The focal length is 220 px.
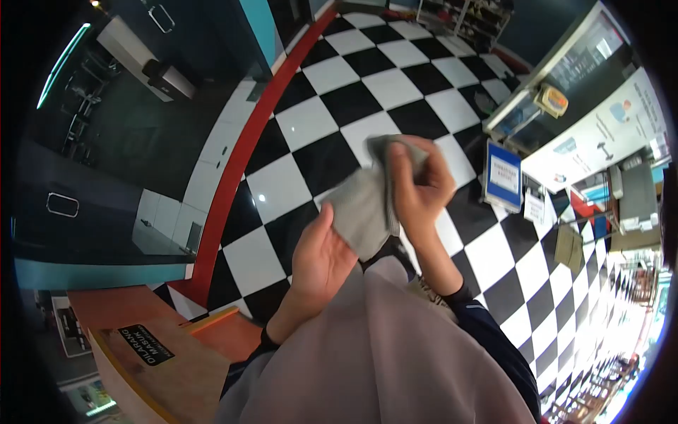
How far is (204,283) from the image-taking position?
4.608 ft

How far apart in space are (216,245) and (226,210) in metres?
0.28

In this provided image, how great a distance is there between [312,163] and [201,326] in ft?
4.19

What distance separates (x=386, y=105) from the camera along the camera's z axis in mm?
1535

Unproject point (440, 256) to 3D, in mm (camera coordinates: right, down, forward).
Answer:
(131, 52, 275)

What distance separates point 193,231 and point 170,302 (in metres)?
0.79

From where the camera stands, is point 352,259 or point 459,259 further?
point 459,259

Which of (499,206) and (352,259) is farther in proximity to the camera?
(499,206)

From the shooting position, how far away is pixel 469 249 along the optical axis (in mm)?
1376

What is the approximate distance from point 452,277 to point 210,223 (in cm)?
165.9

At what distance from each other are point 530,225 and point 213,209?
258.7cm

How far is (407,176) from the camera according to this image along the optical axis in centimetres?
20.7

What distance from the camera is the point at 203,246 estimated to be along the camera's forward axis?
1.43m

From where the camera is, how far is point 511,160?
4.435ft

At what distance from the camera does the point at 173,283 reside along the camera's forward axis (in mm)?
1418

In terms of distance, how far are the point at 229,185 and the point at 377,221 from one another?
156.5 centimetres

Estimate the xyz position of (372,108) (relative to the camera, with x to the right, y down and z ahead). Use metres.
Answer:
(0.212, -0.831, 1.507)

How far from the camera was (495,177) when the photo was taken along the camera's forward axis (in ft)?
4.30

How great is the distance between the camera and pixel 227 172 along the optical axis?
4.905ft

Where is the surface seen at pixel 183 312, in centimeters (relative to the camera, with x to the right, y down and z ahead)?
(-143.6, 84.0, 140.6)
